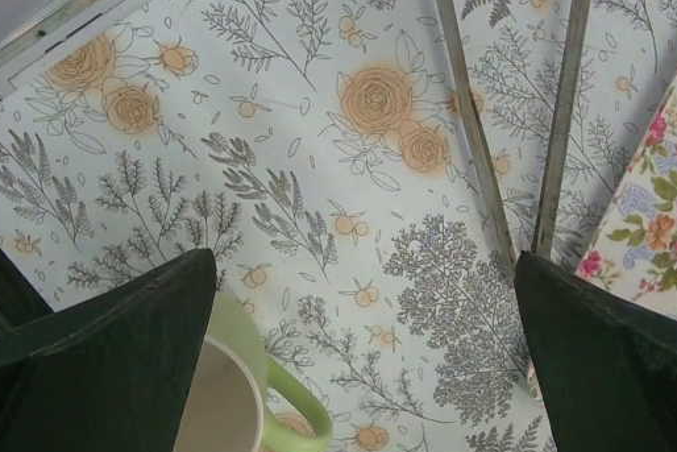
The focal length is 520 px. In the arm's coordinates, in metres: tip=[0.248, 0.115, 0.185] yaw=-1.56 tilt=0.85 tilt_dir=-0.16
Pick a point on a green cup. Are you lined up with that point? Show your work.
Green cup: at (227, 421)
Spot straight below the gripper: (317, 219)
Error right in the image ≈ -0.048 m
Error up in the image ≈ -0.087 m
Image right, in the arm's axes = (cos(yaw), sin(yaw)) = (cos(-1.56), sin(-1.56)) = (0.011, -1.000)
Image up, in the arm's axes = (-sin(yaw), cos(yaw)) = (1.000, 0.011)
Move = error right · image right + error up · image up = -0.048 · (0.011, -1.000) + (-0.087) · (1.000, 0.011) = (-0.088, 0.047) m
Goal = tip + move = (0.248, 0.115) + (-0.088, 0.047) = (0.160, 0.162) m
Length of the move = √((-0.088)² + 0.047²) = 0.100 m
Lined up (within 0.02 m)? 0.100 ≥ 0.02, so no
